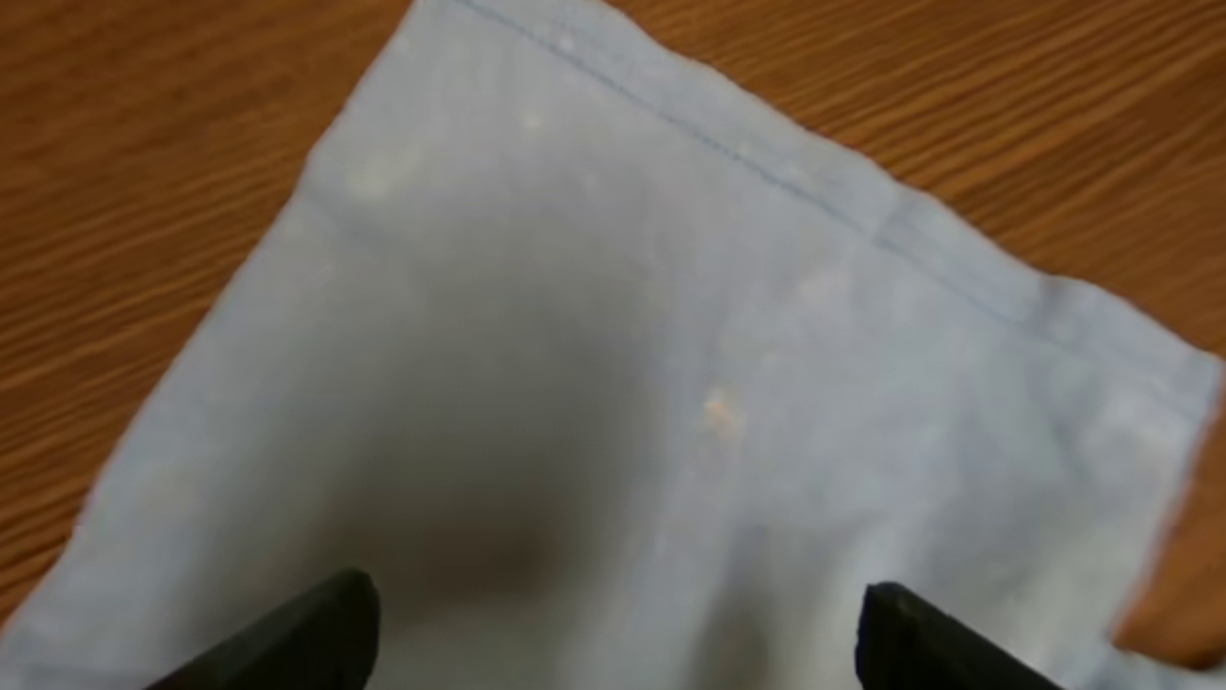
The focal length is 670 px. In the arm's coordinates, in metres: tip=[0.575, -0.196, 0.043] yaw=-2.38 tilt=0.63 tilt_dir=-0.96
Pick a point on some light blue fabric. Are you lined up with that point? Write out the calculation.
Light blue fabric: at (617, 376)
Where the gripper would land if lowered vertically: (593, 568)
Offset right in the picture: about 0.005 m
Offset up in the picture: about 0.041 m
Picture right, in the arm's axes = (cos(yaw), sin(yaw)) = (cos(-2.38), sin(-2.38)) = (-0.724, -0.690)
Picture up, in the arm's axes = (-sin(yaw), cos(yaw)) = (0.690, -0.724)
Move = offset right * picture right + offset up * picture up = 0.005 * (-0.724, -0.690) + 0.041 * (0.690, -0.724) = (0.025, -0.033) m
New position = tip + move = (0.575, -0.196) + (0.025, -0.033) = (0.600, -0.229) m
Distance to move = sqrt(0.025^2 + (-0.033)^2) = 0.041 m
Lined up (within 0.02 m)? 0.041 >= 0.02, so no
